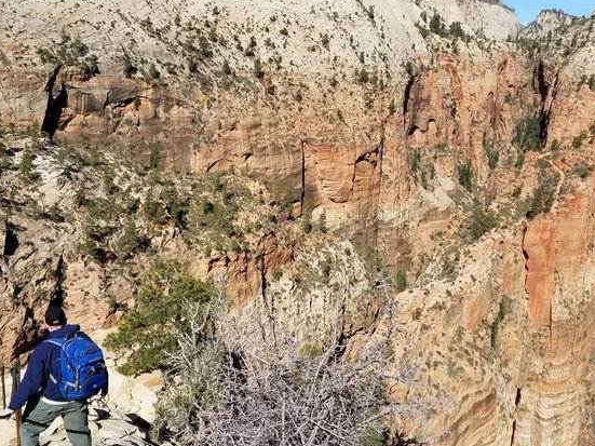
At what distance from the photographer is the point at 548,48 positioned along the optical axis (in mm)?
35573

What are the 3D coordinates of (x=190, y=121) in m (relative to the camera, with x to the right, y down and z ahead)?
(-4.80, -4.54, 21.45)

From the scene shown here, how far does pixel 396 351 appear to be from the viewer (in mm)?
20687

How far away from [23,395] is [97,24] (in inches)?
744

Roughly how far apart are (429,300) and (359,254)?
16.7 feet

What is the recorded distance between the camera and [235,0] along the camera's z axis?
89.6ft

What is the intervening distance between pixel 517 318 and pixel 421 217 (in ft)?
26.7

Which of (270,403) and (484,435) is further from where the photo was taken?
(484,435)

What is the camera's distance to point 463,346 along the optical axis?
21.1 m

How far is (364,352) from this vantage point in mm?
7596

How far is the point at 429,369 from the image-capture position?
1976 cm

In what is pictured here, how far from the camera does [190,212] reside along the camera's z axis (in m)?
19.2

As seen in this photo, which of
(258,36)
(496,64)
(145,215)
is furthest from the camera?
(496,64)

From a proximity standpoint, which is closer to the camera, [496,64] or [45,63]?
[45,63]

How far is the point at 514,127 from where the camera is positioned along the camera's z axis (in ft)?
118

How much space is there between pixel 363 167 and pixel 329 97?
14.2 feet

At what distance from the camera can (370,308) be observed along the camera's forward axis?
25252 millimetres

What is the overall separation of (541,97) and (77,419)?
36.7m

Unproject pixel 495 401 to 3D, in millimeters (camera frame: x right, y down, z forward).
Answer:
(8242, 7453, 21265)

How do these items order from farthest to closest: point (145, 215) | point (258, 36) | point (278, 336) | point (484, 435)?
point (258, 36)
point (484, 435)
point (145, 215)
point (278, 336)

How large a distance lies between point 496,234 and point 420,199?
245 inches

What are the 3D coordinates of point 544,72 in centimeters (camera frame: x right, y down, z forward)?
(1687, -1031, 3418)

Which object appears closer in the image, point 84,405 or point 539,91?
point 84,405
